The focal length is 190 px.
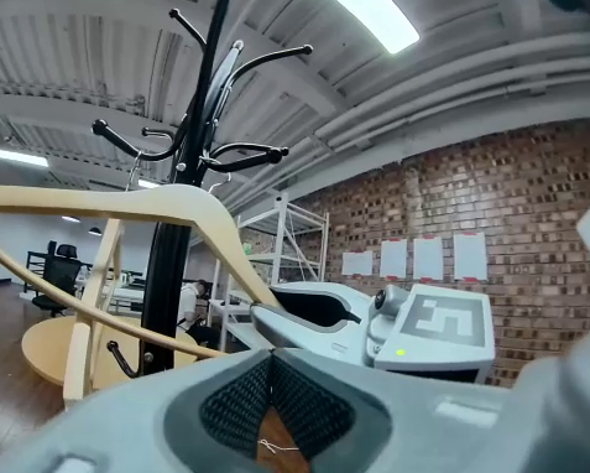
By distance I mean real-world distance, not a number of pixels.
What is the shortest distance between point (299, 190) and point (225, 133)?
1.237m

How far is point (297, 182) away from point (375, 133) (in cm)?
131.7

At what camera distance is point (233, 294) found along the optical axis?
199.2 cm

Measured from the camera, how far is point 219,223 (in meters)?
0.175

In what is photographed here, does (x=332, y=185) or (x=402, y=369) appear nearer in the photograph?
(x=402, y=369)

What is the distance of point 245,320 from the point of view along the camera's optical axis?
96.00 inches

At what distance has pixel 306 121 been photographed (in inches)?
78.07

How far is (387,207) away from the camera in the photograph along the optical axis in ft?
5.032

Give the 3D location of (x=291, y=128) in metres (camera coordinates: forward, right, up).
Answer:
(2.093, -0.020, 1.290)

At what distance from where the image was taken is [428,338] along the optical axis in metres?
0.093

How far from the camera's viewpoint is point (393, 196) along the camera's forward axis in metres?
1.511

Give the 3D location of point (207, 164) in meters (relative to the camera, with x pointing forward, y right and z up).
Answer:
(0.228, -0.115, 0.100)

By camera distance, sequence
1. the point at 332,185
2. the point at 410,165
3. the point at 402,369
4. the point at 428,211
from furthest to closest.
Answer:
the point at 332,185, the point at 410,165, the point at 428,211, the point at 402,369

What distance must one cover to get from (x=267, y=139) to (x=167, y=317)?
253.4 cm

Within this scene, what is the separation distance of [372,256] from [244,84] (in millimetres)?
1991

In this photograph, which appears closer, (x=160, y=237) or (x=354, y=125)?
(x=160, y=237)

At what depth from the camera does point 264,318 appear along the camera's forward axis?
0.488 ft

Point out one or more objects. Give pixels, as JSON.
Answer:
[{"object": "hanger", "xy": [125, 204]}]
